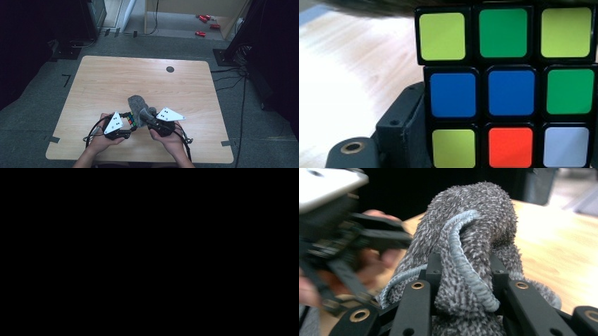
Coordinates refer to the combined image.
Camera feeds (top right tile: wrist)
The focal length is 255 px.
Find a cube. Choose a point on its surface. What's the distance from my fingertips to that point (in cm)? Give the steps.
Where the fingertips would meet: pixel (502, 100), depth ≈ 11.2 cm
Cube: pixel (506, 88), depth ≈ 8.6 cm
Forward = object depth - fingertip depth = 8.6 - 11.2 = -2.6 cm
Right of the fingertips ≈ -0.1 cm
Down from the fingertips ≈ -0.4 cm
Straight-line distance = √(forward² + right² + down²) = √((-2.6)² + (-0.1)² + (-0.4)²) = 2.6 cm
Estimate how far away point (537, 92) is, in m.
0.09
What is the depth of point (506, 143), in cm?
9.0
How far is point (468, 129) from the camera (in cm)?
9.0
